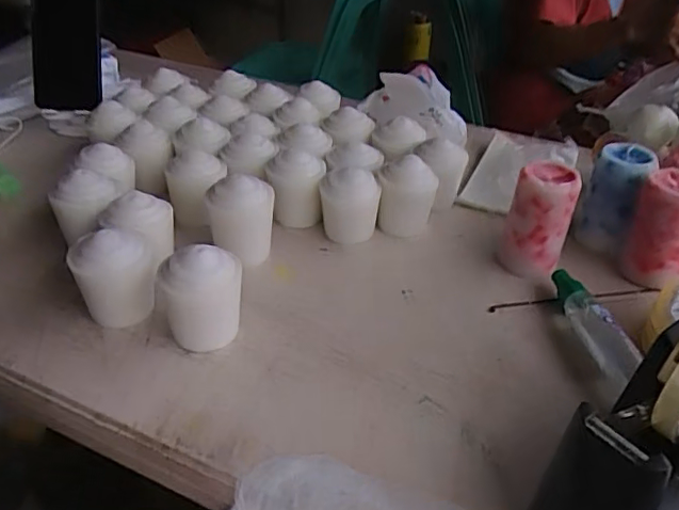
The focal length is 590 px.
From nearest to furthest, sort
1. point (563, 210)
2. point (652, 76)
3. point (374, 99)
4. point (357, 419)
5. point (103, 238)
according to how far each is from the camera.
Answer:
1. point (357, 419)
2. point (103, 238)
3. point (563, 210)
4. point (374, 99)
5. point (652, 76)

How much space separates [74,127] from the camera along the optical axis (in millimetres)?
734

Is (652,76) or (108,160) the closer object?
(108,160)

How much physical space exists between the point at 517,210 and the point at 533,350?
0.125m

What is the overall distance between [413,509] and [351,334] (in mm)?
149

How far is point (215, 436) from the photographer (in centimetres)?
38.4

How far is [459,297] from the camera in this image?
50.9cm

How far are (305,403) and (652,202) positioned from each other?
326 millimetres

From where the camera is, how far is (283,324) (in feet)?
1.538

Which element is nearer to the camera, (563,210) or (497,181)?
(563,210)

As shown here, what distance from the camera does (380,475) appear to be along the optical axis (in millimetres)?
360

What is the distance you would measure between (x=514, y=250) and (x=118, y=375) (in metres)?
0.339

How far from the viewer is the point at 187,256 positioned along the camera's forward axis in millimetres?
414

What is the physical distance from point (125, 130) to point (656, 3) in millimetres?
1223

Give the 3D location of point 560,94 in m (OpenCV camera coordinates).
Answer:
(0.518, -0.376, 1.382)

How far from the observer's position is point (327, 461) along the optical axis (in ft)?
1.199

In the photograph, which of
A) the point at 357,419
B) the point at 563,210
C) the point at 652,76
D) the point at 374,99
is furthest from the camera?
the point at 652,76

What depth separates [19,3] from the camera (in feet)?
4.241

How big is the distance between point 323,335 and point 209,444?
0.121 metres

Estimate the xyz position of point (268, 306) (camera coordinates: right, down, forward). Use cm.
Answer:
(-5.8, 4.2, 48.7)

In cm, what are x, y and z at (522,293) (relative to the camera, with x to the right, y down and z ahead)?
(16.0, 3.4, 51.6)

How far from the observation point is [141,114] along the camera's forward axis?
2.108 feet

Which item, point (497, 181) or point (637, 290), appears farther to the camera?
point (497, 181)
